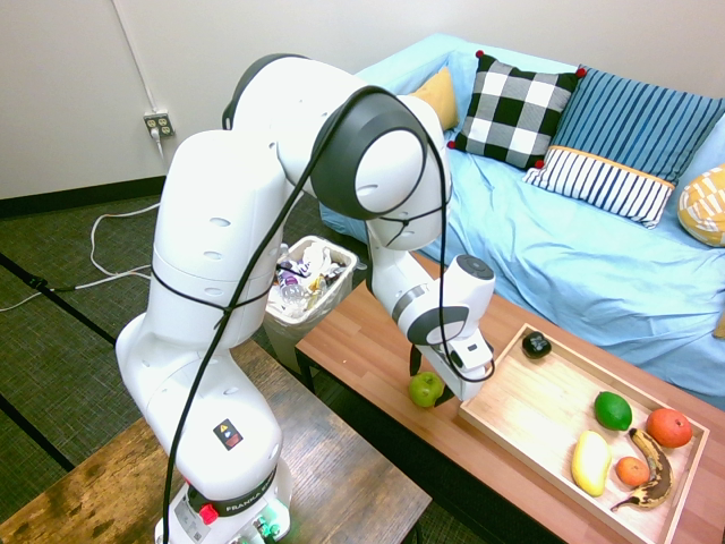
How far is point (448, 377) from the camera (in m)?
0.846
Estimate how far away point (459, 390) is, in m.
0.824
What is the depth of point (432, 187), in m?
0.492
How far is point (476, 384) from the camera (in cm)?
80.5
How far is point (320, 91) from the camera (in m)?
0.378
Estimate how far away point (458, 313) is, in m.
0.707
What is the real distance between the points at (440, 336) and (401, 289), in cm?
9.6
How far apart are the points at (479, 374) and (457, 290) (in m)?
0.187
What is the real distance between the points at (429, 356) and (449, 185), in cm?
45.5
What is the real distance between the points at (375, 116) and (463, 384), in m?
0.581
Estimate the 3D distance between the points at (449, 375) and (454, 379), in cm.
1.6
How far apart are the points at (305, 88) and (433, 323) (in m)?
0.417
